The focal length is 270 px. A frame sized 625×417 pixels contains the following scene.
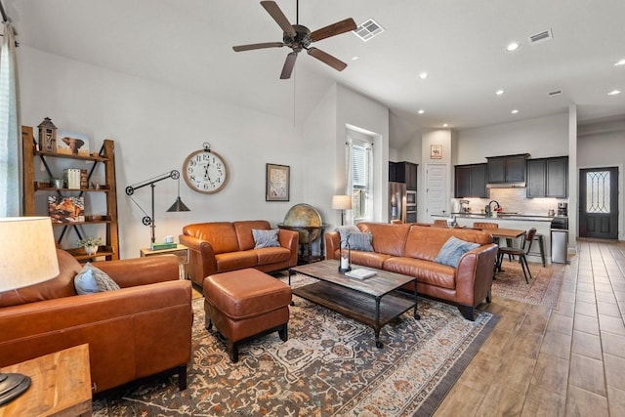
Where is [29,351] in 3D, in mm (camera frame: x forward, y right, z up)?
(1372, -1439, -726)

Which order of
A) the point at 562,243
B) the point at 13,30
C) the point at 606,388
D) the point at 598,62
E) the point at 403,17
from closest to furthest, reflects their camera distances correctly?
1. the point at 606,388
2. the point at 13,30
3. the point at 403,17
4. the point at 598,62
5. the point at 562,243

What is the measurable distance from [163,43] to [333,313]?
4295 millimetres

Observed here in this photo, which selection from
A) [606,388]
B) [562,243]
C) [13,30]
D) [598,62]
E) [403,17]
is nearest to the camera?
[606,388]

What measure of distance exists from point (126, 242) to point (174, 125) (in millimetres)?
1994

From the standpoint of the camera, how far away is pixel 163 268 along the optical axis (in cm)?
261

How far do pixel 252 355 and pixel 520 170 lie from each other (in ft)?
28.6

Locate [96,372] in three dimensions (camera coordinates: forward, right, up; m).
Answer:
(1.54, -1.24, -0.94)

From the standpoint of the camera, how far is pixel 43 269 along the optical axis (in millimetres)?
1119

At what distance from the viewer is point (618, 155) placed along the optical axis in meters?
7.98

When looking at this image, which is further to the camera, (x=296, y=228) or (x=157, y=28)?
(x=296, y=228)

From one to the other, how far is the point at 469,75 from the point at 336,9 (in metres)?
3.16

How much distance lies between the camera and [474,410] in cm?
169

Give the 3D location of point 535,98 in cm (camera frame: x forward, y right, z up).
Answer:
(617, 511, 252)

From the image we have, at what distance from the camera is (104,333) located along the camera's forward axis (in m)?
1.55

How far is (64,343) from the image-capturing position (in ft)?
4.75

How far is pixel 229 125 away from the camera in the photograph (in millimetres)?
5102

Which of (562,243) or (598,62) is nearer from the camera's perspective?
(598,62)

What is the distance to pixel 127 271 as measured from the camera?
7.96ft

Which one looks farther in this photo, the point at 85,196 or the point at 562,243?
the point at 562,243

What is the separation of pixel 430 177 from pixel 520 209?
2.69m

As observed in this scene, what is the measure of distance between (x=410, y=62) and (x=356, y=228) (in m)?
2.99

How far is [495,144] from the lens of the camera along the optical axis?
8.37 metres
